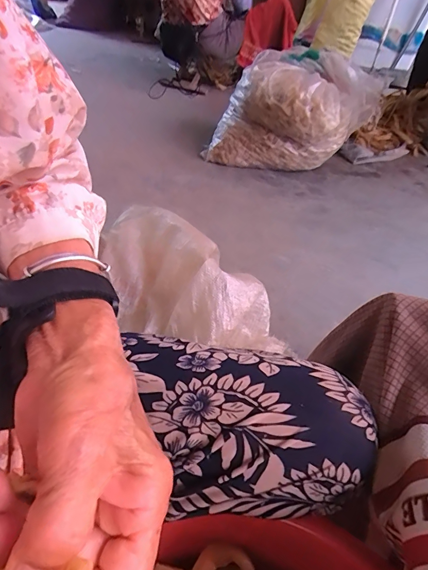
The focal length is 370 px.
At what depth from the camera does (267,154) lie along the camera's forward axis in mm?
1336

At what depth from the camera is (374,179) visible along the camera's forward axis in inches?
55.43

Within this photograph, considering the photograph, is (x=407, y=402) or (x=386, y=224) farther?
(x=386, y=224)

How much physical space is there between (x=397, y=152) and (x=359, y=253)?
776 millimetres

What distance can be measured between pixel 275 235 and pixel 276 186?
0.317 m

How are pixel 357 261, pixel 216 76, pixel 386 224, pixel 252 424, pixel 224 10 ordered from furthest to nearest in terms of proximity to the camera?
1. pixel 216 76
2. pixel 224 10
3. pixel 386 224
4. pixel 357 261
5. pixel 252 424

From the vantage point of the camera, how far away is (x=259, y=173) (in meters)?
1.356

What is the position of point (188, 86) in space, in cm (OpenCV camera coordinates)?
(-14.0, -108.4, 204.0)

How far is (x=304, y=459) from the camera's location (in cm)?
24.4

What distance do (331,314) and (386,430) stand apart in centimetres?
56.6

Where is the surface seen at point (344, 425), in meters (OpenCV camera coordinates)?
(0.088, 0.095, 0.253)

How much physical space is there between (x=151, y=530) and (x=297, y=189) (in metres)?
1.264

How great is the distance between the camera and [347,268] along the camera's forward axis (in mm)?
1001

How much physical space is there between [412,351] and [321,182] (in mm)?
1180

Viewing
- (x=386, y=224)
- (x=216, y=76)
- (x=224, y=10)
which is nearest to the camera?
(x=386, y=224)

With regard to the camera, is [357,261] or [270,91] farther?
[270,91]

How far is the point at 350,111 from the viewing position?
1346mm

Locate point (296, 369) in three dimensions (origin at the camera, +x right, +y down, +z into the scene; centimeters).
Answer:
(6.1, 6.2, 27.3)

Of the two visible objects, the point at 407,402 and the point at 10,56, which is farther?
the point at 407,402

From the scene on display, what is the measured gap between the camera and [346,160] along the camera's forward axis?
1511 mm

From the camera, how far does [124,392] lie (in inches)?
6.61

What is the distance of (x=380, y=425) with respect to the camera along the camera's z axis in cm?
27.5

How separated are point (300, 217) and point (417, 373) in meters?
0.906
